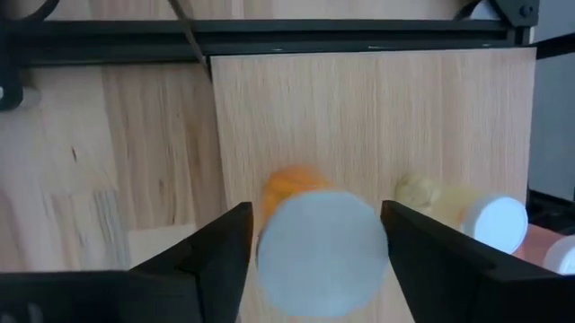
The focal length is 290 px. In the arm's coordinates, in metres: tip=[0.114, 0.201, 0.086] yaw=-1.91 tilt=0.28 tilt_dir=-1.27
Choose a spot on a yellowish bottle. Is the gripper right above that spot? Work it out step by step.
Yellowish bottle: pixel (467, 211)
Where the gripper would land: (317, 215)
Offset right in the picture ≈ 0.064 m
Offset up in the picture ≈ -0.002 m
Picture right, in the arm's axes = (cos(yaw), sin(yaw)) = (cos(-1.91), sin(-1.91)) = (-0.333, -0.943)
Picture up, in the arm's axes = (-sin(yaw), cos(yaw)) = (0.943, -0.333)
Move = offset right × picture right + offset up × picture up = 0.064 × (-0.333, -0.943) + (-0.002) × (0.943, -0.333) = (-0.023, -0.060) m
New position = tip + move = (0.114, 0.201) + (-0.023, -0.060) = (0.091, 0.141) m
Distance to move = √((-0.023)² + (-0.060)²) = 0.064 m
Lined up (within 0.02 m)? 0.064 ≥ 0.02, so no
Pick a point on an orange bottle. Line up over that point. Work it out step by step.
Orange bottle: pixel (309, 235)
Where the gripper would land: (317, 215)
Offset right in the picture ≈ -0.007 m
Offset up in the picture ≈ 0.000 m
Picture right, in the arm's axes = (cos(yaw), sin(yaw)) = (cos(-1.91), sin(-1.91)) = (-0.333, -0.943)
Picture up, in the arm's axes = (-sin(yaw), cos(yaw)) = (0.943, -0.333)
Move = offset right × picture right + offset up × picture up = -0.007 × (-0.333, -0.943) + 0.000 × (0.943, -0.333) = (0.002, 0.007) m
New position = tip + move = (0.114, 0.201) + (0.002, 0.007) = (0.116, 0.208) m
Distance to move = √(0.002² + 0.007²) = 0.007 m
Lined up before the move (within 0.02 m)? 0.007 < 0.02, so yes
